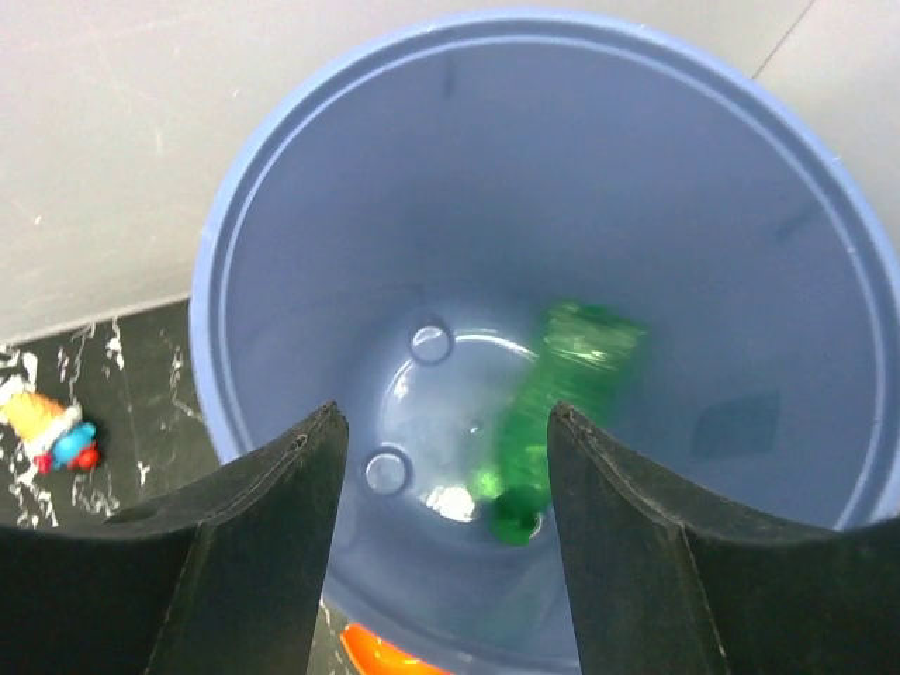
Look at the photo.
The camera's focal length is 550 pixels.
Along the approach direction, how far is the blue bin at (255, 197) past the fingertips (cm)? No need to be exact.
8 cm.

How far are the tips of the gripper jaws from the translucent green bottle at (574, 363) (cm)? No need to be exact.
23 cm.

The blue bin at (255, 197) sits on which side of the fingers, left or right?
Left.

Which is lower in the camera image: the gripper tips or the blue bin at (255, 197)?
The gripper tips.

